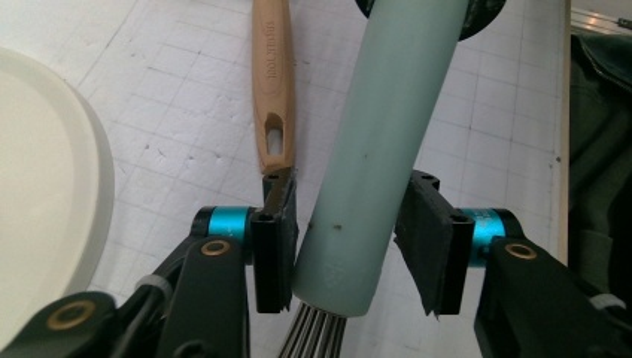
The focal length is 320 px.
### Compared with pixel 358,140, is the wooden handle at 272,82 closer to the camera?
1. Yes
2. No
2

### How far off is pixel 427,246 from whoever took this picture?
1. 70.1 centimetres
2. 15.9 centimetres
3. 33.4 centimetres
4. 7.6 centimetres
4

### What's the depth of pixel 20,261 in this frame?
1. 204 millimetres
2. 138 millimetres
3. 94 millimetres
2

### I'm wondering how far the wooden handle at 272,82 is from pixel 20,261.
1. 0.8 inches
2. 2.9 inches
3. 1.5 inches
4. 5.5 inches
4

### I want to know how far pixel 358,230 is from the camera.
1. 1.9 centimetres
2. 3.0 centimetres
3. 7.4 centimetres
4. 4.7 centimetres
3

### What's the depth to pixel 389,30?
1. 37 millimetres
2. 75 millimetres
2

